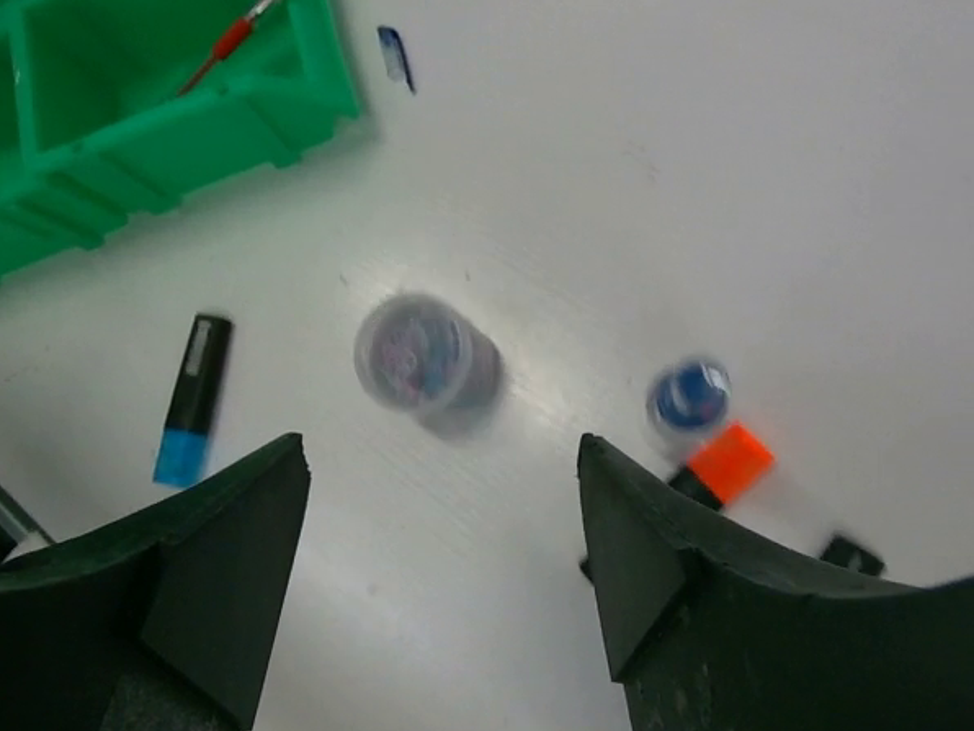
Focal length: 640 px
Prompt: What left-right shift would put the TCP in line with the blue-capped bottle? Answer in mm.
Response: 77 to the right

Prompt: Determine if the small blue cap is positioned left of the end effector. Yes or no?
Response: Yes

Prompt: How much farther forward along the gripper's pointing direction is the orange highlighter than the fingertips? Answer in mm. Digits only.
Response: 77

Prompt: The orange highlighter is on the left or the right of the end effector?
Response: right

